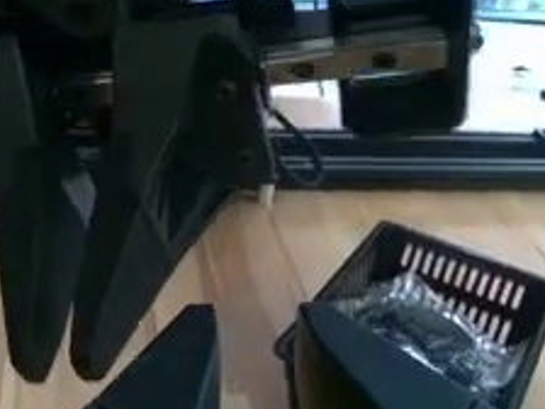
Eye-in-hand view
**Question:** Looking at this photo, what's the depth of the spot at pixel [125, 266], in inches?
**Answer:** It's roughly 6.5in from the lens.

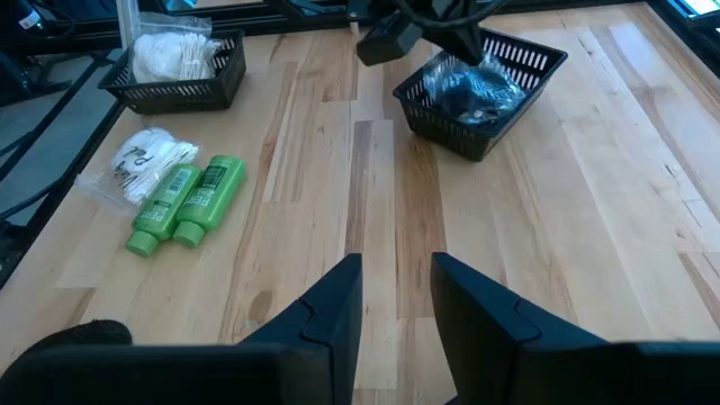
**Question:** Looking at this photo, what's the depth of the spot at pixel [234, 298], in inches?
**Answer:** It's roughly 11.9in from the lens.

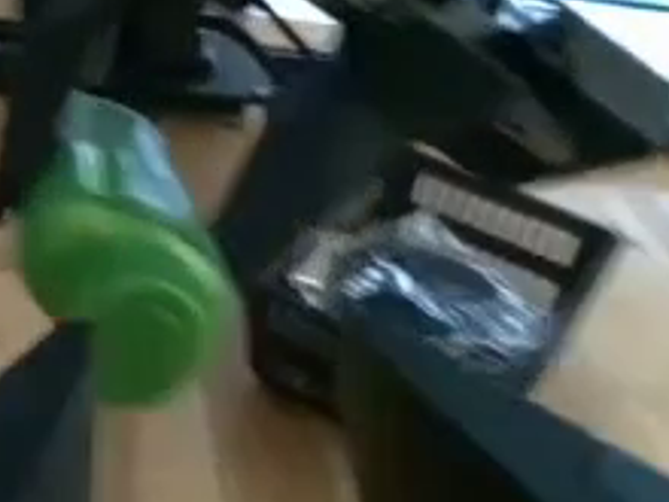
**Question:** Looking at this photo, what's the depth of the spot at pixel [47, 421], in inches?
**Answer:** It's roughly 3.0in from the lens.

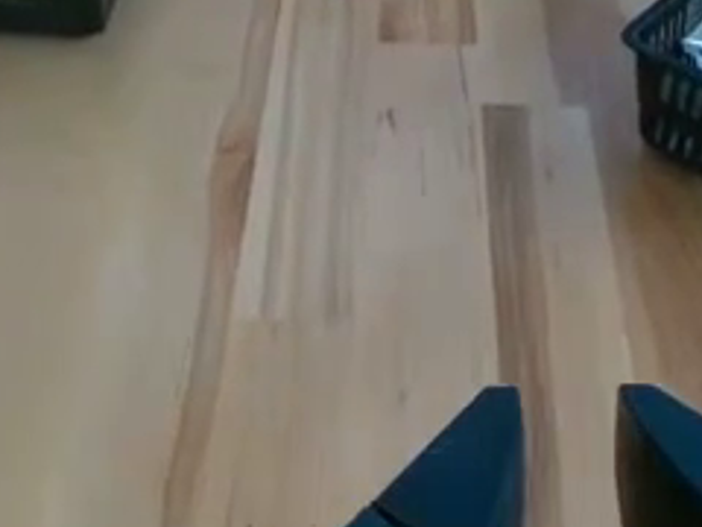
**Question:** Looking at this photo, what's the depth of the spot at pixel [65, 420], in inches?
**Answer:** It's roughly 11.8in from the lens.

